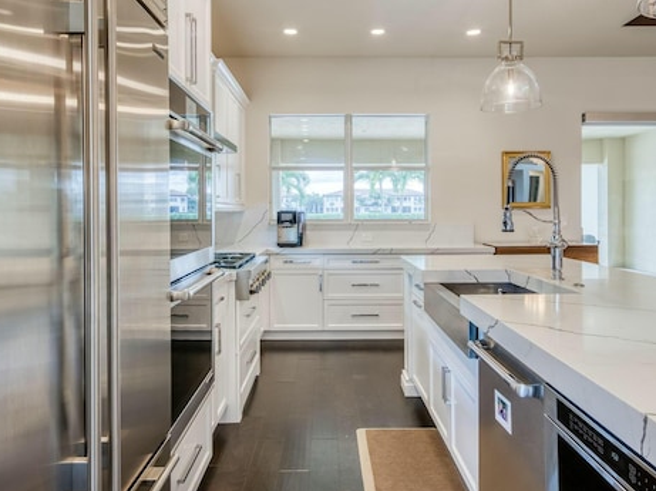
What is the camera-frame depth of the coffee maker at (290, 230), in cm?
442.6
